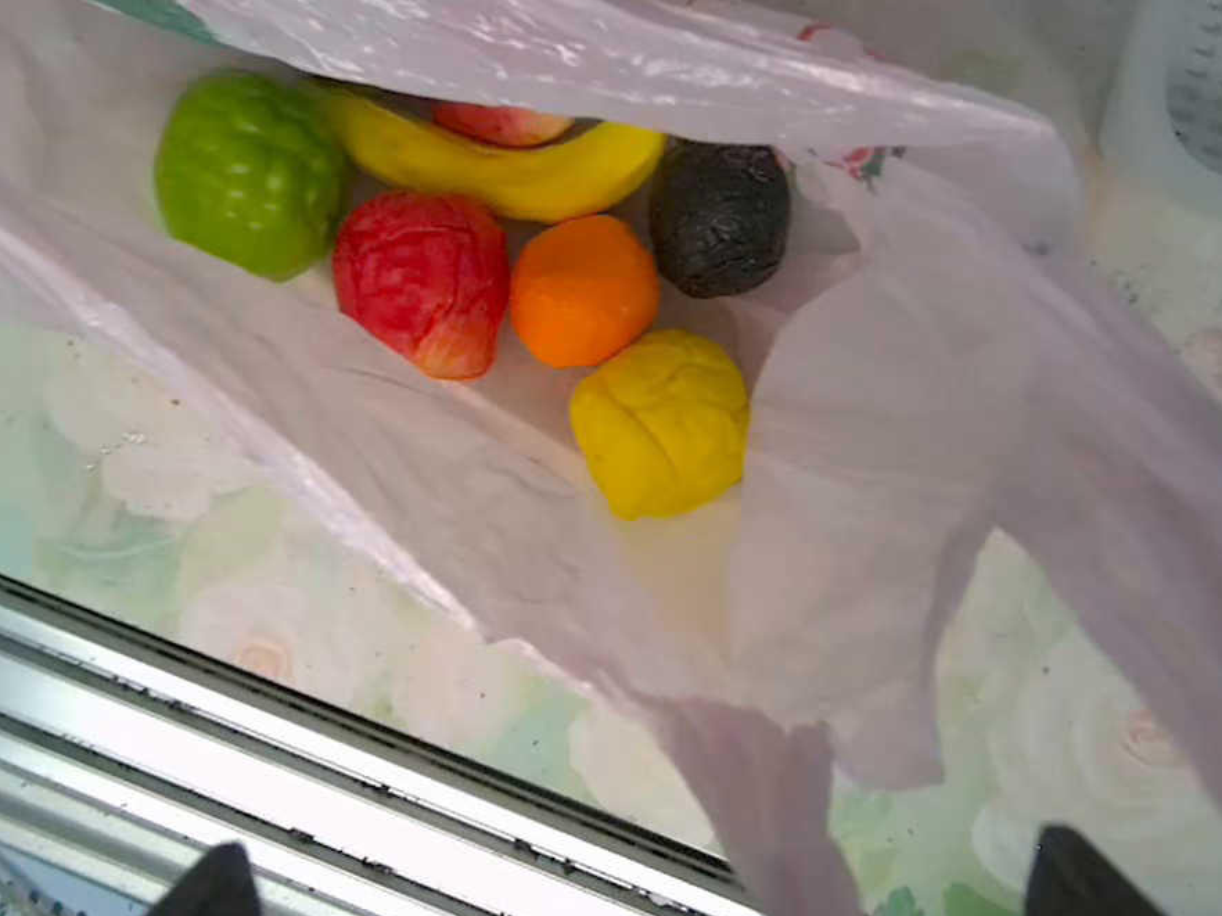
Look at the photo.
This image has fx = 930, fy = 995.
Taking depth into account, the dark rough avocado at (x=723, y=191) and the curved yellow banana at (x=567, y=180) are 5.8 centimetres apart.
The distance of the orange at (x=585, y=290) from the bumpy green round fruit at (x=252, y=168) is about 12.2 centimetres.
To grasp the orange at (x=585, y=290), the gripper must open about 5.5 centimetres.
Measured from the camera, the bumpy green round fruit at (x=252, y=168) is 32.3 centimetres away.
